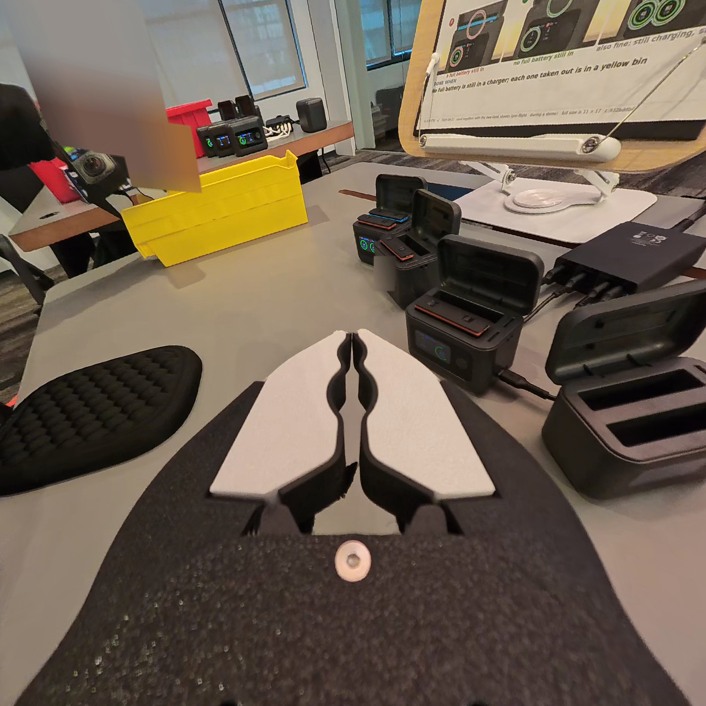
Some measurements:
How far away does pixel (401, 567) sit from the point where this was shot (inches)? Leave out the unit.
2
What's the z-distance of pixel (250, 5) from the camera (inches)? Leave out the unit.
118
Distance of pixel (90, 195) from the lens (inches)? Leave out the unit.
17
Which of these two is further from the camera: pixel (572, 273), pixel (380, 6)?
pixel (380, 6)
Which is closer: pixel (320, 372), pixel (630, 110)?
pixel (320, 372)
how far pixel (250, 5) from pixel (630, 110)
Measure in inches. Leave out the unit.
177
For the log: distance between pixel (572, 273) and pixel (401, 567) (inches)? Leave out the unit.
13
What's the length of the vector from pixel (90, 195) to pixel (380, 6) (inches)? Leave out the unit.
200
